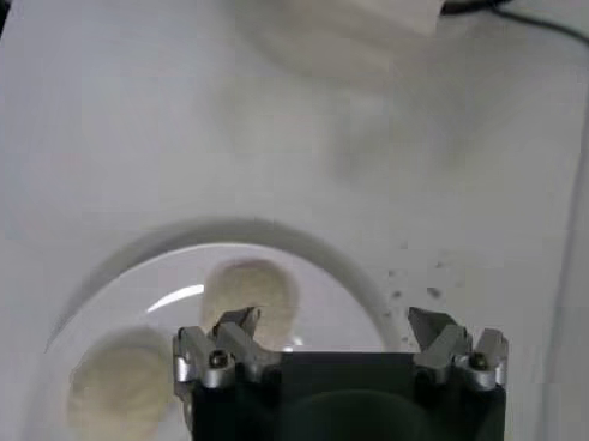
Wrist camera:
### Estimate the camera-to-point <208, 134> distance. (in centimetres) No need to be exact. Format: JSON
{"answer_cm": 38}

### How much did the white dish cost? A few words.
Can't tell from the photo

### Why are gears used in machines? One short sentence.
Gears transfer motion and can change its speed, force or direction.

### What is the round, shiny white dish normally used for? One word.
Serving

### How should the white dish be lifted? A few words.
Keep it level, grip the rim

